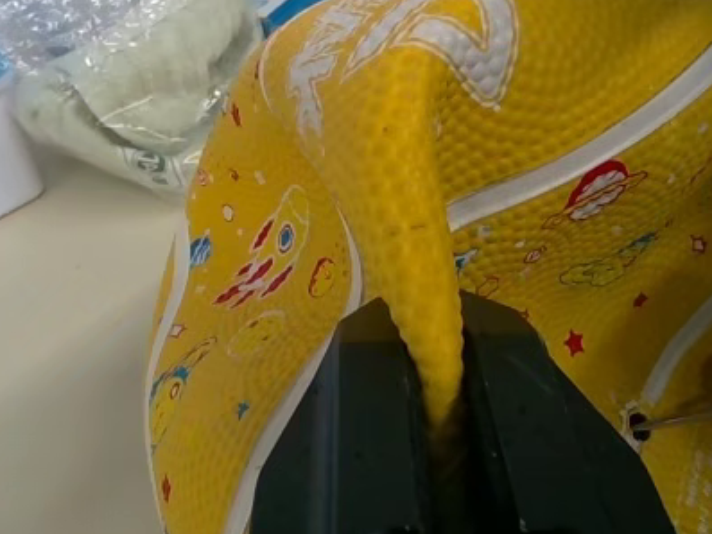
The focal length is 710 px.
**Question:** how far away is pixel (526, 174) from the camera in this shot
Report lengths in centimeters. Roughly is fine. Don't use digits.
**Answer:** ten centimetres

**Question:** Can you tell if the ball at (587, 155) is closer to the camera than pixel (15, 318)? (yes/no)
**Answer:** yes

**Question:** Tell me how far into the scene pixel (22, 332) sits, measured from the camera. Report lengths in centimeters. Roughly is fine. Don't use digits.
**Answer:** twenty-eight centimetres

**Question:** How far is it from the ball at (587, 155) over to pixel (526, 174), in centimeters? Roughly is fine. Don't use digits.
**Answer:** one centimetre

